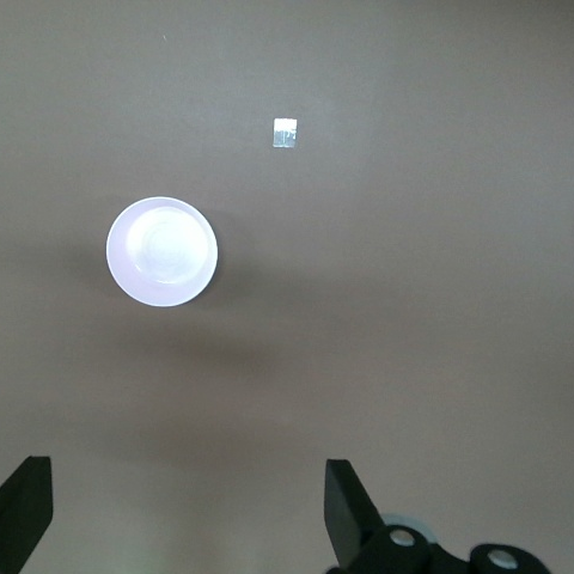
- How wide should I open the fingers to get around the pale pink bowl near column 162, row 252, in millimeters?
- 127 mm
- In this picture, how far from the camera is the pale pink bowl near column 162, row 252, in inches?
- 21.3 in
